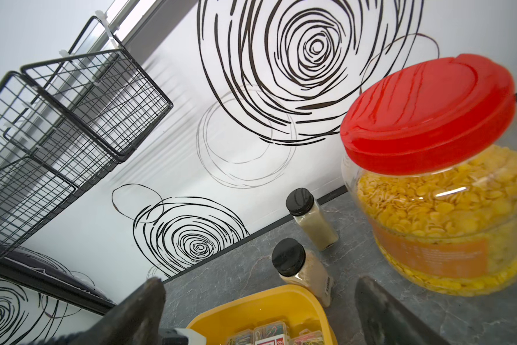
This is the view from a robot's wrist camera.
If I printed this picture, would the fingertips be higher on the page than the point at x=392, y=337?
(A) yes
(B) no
A

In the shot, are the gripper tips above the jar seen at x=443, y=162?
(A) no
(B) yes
A

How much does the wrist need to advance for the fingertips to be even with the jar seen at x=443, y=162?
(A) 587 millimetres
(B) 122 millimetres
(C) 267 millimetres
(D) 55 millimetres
D

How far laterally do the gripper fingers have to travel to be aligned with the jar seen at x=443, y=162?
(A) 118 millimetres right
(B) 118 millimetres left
A

